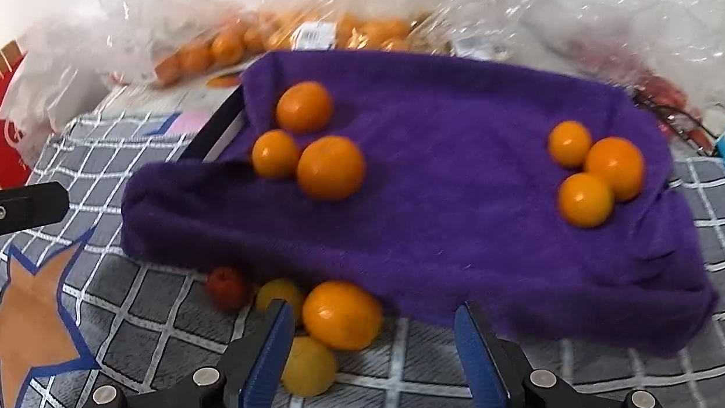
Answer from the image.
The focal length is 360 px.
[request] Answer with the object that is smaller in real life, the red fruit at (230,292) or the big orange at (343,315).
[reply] The red fruit
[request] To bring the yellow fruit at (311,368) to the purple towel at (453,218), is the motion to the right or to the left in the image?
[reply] Right
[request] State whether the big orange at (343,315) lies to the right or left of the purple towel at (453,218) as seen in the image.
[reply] Left
